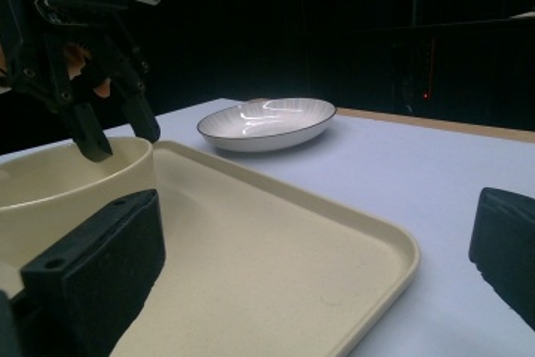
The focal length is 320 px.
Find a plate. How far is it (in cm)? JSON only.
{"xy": [269, 121], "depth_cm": 48.1}
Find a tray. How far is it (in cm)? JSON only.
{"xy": [373, 261], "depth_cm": 19.3}
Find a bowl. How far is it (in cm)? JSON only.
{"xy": [54, 185], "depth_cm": 26.6}
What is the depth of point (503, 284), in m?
0.081
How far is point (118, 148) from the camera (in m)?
0.265
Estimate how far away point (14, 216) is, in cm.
17.7
